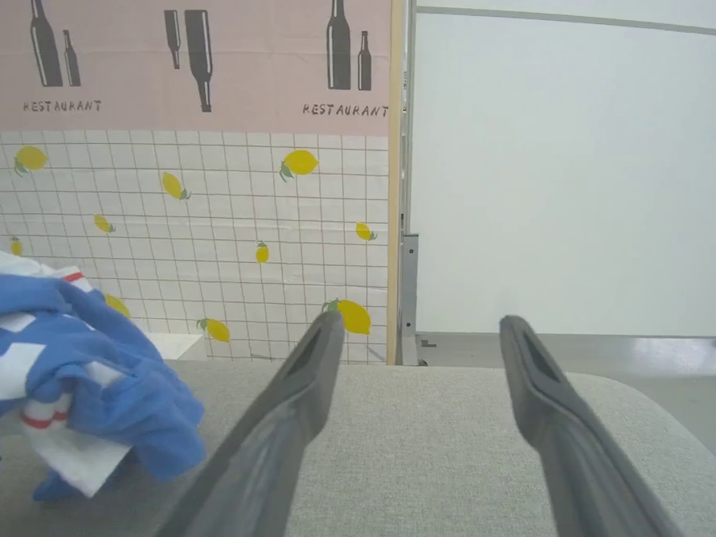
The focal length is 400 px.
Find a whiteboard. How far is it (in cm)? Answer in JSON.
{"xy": [627, 149], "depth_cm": 100.5}
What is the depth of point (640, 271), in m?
1.115
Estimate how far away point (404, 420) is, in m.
0.360
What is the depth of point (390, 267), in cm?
91.9
